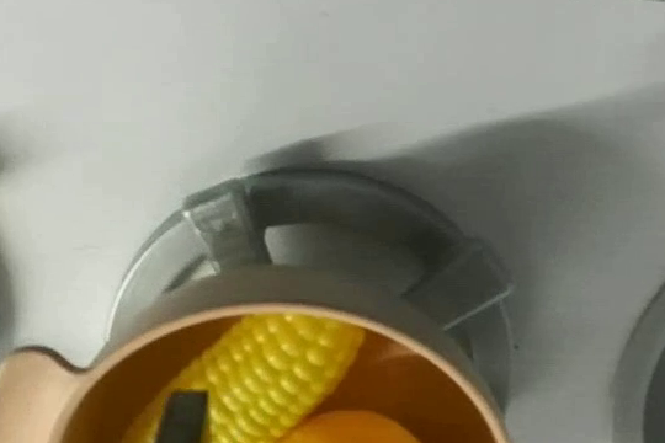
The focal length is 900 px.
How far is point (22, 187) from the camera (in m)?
0.274
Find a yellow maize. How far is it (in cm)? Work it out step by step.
Position in the image: (287, 378)
Edges: (198, 357), (275, 442)
Span in pixels = √((275 - 198)² + (442 - 357)²) = 115 px
True span ≈ 3.0 cm
Depth = focal length × true span / span in pixels = 900 × 3.0 / 115 = 23.5 cm
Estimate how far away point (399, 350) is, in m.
0.236
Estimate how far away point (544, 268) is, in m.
0.277
